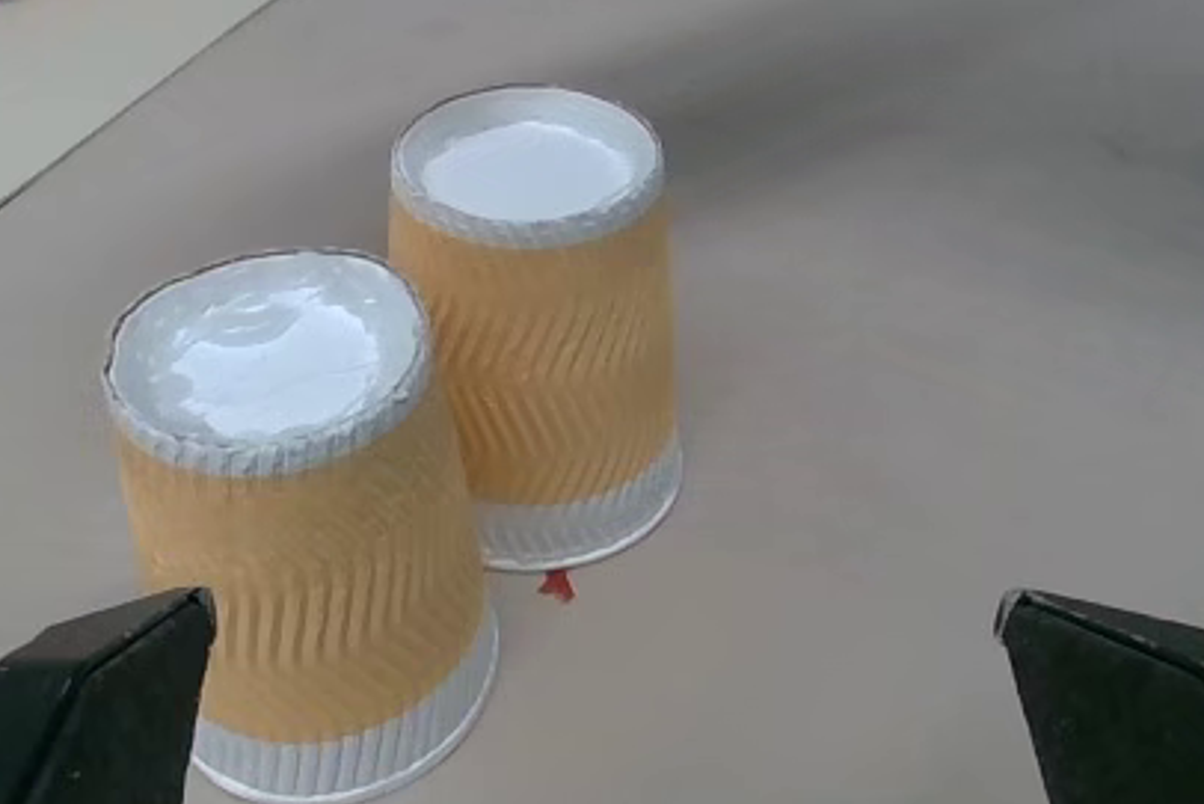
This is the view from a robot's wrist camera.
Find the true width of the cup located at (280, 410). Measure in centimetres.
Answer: Approximately 5.8 centimetres.
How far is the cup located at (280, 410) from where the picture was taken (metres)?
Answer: It's roughly 0.190 metres from the lens.
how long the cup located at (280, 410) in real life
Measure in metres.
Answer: Roughly 0.105 metres.
